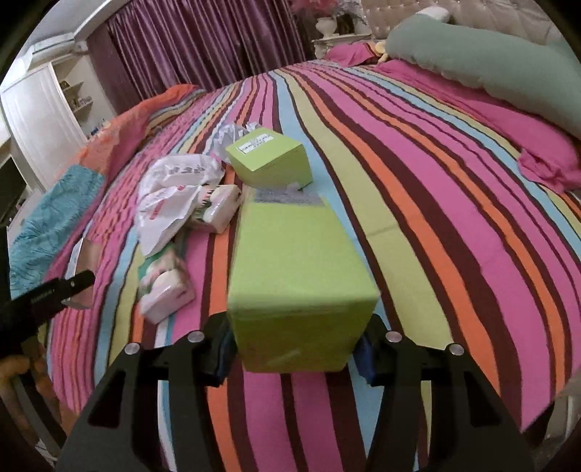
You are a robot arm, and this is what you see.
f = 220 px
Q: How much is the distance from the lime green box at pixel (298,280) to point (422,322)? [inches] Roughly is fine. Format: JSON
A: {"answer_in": 4}
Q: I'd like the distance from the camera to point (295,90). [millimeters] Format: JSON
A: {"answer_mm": 516}
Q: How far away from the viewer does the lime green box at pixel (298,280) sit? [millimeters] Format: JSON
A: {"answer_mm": 73}
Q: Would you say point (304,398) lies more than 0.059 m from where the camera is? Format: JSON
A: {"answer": true}
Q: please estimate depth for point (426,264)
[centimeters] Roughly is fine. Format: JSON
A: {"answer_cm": 14}
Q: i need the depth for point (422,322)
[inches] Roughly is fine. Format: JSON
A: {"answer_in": 5}
